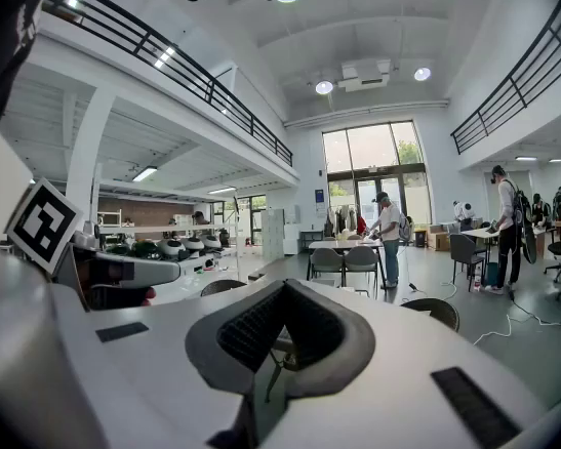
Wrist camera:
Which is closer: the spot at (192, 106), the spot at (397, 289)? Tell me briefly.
Going with the spot at (192, 106).

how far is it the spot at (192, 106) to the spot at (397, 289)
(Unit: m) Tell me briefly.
Around 3.97 m, point to point.

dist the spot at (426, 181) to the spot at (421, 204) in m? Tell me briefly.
Somewhere around 0.82 m.

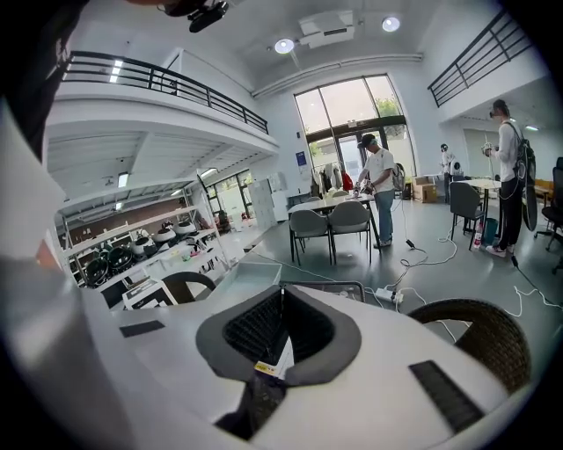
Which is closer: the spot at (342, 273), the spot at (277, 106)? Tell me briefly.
Going with the spot at (342, 273).

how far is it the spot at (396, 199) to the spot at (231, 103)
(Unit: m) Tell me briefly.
Around 5.88 m, point to point.

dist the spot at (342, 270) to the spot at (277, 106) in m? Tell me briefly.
Somewhere around 5.65 m.

